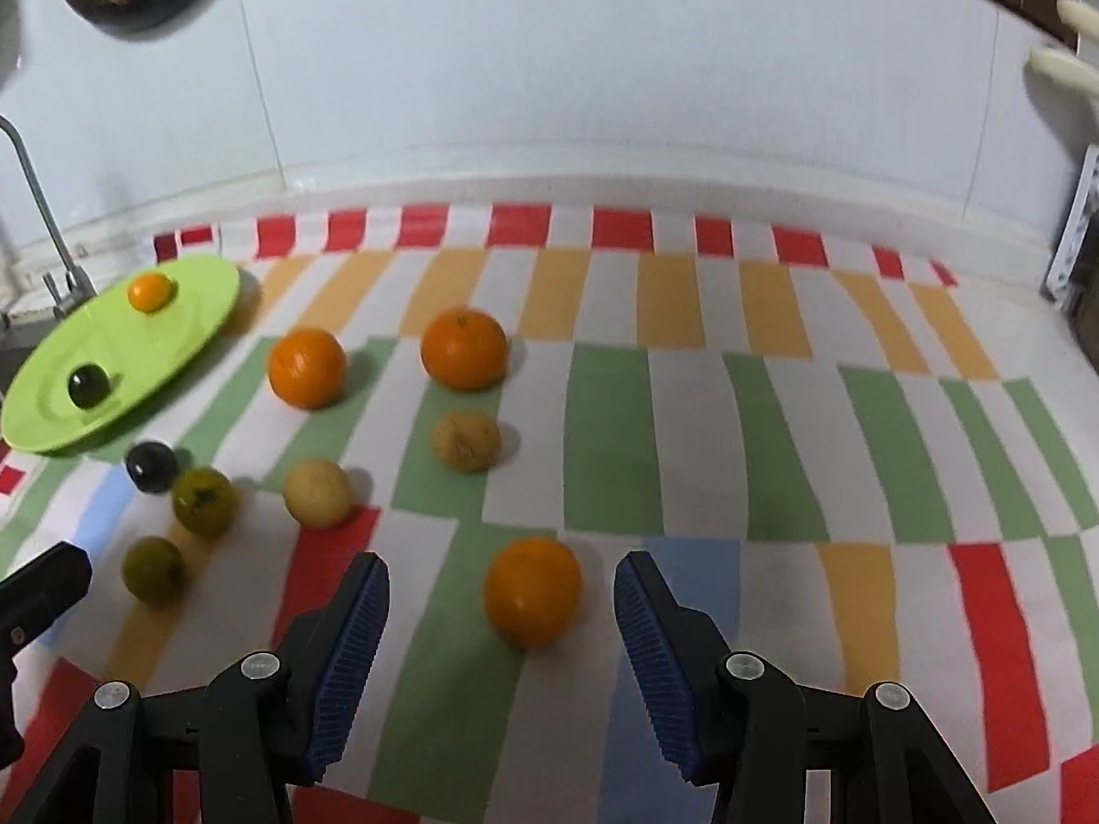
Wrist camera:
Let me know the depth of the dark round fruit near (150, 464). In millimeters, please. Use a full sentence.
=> The dark round fruit near (150, 464) sits 212 mm from the camera.
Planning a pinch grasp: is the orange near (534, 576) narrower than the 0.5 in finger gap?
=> No
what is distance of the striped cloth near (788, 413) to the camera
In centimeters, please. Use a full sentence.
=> The striped cloth near (788, 413) sits 22.5 cm from the camera.
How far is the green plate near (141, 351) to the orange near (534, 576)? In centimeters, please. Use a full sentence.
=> Taking depth into account, the green plate near (141, 351) and the orange near (534, 576) are 32.3 cm apart.
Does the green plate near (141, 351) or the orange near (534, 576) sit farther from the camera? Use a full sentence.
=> Of the green plate near (141, 351) and the orange near (534, 576), the one farther from the camera is the green plate.
